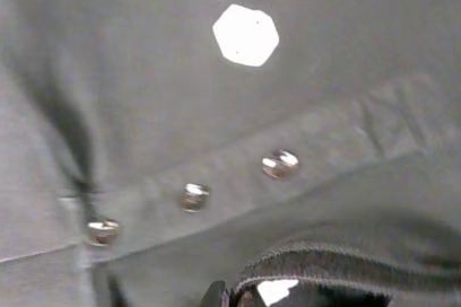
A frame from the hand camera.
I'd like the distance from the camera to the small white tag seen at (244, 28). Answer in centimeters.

15.0 cm.

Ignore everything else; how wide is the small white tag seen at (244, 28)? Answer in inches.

1.1 in.

